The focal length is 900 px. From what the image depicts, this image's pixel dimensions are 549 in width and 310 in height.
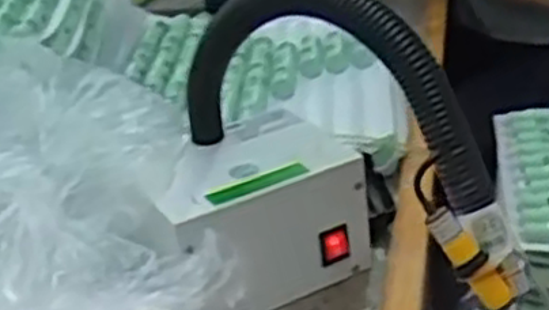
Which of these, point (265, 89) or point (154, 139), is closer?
point (154, 139)

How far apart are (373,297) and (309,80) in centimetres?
41.8

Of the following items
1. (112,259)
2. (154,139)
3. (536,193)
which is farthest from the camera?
(536,193)

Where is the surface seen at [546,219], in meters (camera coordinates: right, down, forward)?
(0.271, 0.064, 0.877)

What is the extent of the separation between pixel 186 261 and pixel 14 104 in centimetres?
21.5

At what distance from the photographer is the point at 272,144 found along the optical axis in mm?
753

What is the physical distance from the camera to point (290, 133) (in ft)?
2.507

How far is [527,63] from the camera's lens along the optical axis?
4.033 feet

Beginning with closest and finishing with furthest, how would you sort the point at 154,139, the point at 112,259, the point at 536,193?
the point at 112,259 < the point at 154,139 < the point at 536,193

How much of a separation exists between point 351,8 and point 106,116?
0.215m

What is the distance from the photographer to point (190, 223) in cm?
63.2

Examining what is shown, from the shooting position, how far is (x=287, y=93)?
3.347ft

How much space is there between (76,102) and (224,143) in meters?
0.120

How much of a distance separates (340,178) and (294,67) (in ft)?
1.410

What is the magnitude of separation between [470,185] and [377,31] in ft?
0.391

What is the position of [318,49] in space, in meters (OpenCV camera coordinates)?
(0.055, -0.128, 1.106)

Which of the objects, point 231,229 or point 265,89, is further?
point 265,89

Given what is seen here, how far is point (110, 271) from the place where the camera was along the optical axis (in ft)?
1.997

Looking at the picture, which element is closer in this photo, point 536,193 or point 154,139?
point 154,139

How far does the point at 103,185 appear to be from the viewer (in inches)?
25.82

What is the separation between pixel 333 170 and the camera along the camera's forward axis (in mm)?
674

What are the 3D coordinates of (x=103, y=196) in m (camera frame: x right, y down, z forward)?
(-0.122, 0.030, 0.656)

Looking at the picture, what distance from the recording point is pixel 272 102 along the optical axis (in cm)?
102.3
